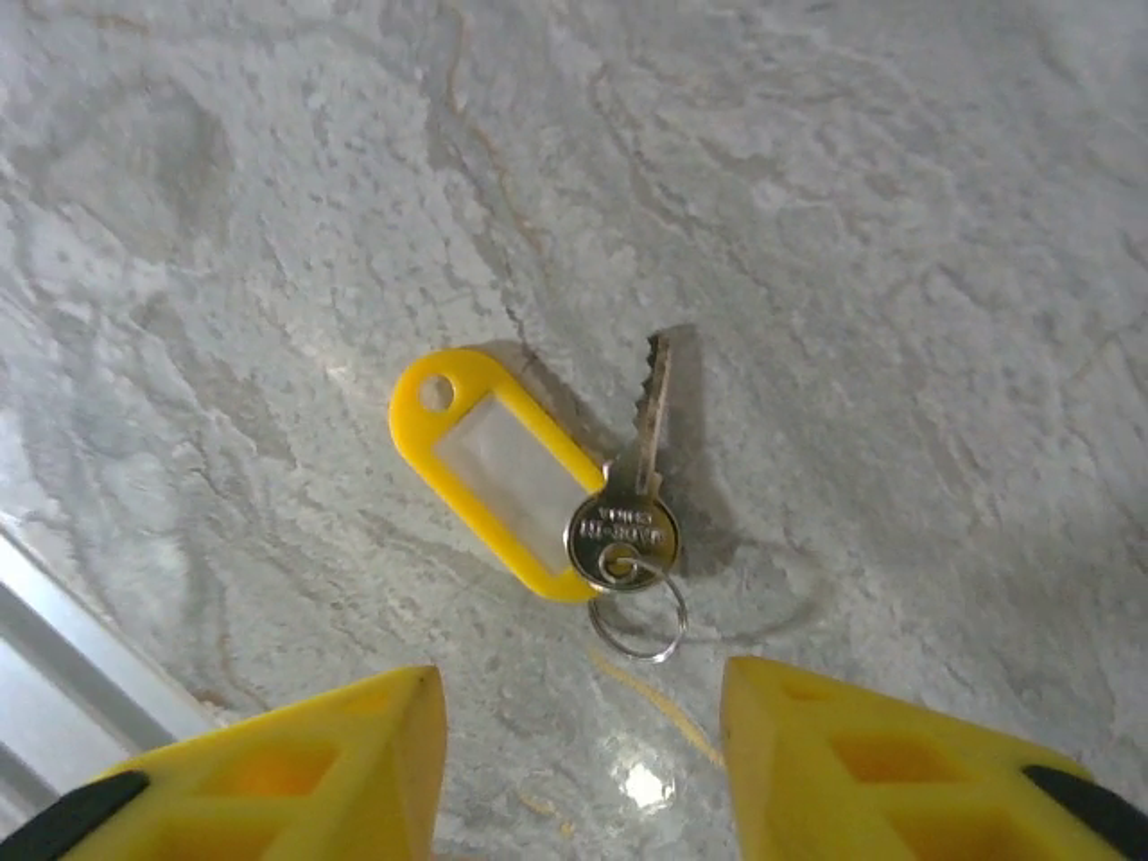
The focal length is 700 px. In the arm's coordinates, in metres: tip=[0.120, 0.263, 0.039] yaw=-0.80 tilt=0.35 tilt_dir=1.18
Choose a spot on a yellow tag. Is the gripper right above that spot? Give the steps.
Yellow tag: pixel (494, 470)
Spot straight below the gripper: (605, 619)
Offset right in the picture ≈ -0.018 m
Offset up in the picture ≈ 0.026 m
Picture right, in the arm's axes = (cos(yaw), sin(yaw)) = (cos(-0.80), sin(-0.80)) = (0.697, -0.717)
Picture up, in the arm's axes = (-sin(yaw), cos(yaw)) = (0.717, 0.697)
Move = offset right * picture right + offset up * picture up = -0.018 * (0.697, -0.717) + 0.026 * (0.717, 0.697) = (0.006, 0.031) m
Target = tip + move = (0.120, 0.263) + (0.006, 0.031) = (0.126, 0.294) m
Distance to move = sqrt(0.006^2 + 0.031^2) = 0.032 m
Lined up (within 0.02 m)? 0.032 >= 0.02, so no
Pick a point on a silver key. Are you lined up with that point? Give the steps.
Silver key: pixel (628, 512)
Spot straight below the gripper: (605, 619)
Offset right in the picture ≈ 0.004 m
Offset up in the picture ≈ 0.020 m
Picture right, in the arm's axes = (cos(yaw), sin(yaw)) = (cos(-0.80), sin(-0.80)) = (0.697, -0.717)
Picture up, in the arm's axes = (-sin(yaw), cos(yaw)) = (0.717, 0.697)
Move = offset right * picture right + offset up * picture up = 0.004 * (0.697, -0.717) + 0.020 * (0.717, 0.697) = (0.017, 0.011) m
Target = tip + move = (0.120, 0.263) + (0.017, 0.011) = (0.137, 0.274) m
Distance to move = sqrt(0.017^2 + 0.011^2) = 0.02025 m
Lined up (within 0.02 m)? 0.02025 >= 0.02, so no
